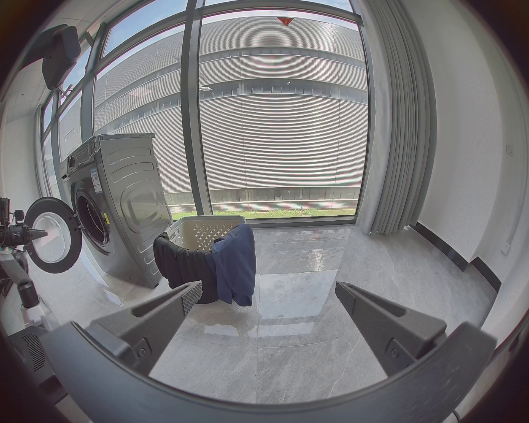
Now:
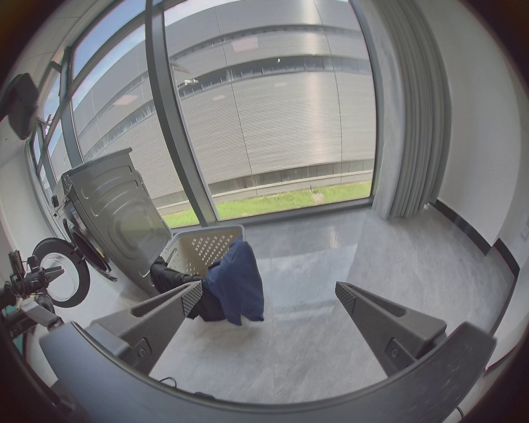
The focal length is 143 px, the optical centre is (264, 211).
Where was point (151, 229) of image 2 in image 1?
[156, 211]
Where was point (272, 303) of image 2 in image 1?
[259, 293]
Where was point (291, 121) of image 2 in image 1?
[294, 141]
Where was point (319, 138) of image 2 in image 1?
[315, 158]
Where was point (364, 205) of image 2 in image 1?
[349, 222]
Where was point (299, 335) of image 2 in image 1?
[284, 321]
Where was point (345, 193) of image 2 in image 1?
[333, 209]
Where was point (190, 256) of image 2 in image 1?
[189, 241]
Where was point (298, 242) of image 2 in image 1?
[287, 245]
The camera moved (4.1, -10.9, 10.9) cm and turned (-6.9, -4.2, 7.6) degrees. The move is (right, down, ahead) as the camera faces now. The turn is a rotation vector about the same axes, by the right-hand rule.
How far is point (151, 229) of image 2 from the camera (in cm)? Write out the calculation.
Match in image 1: (156, 211)
Lens distortion: too large to triangulate
Depth by eye ≈ 66.7 cm
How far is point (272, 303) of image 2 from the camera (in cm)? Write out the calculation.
Match in image 1: (259, 293)
Lens distortion: too large to triangulate
Depth by eye ≈ 61.9 cm
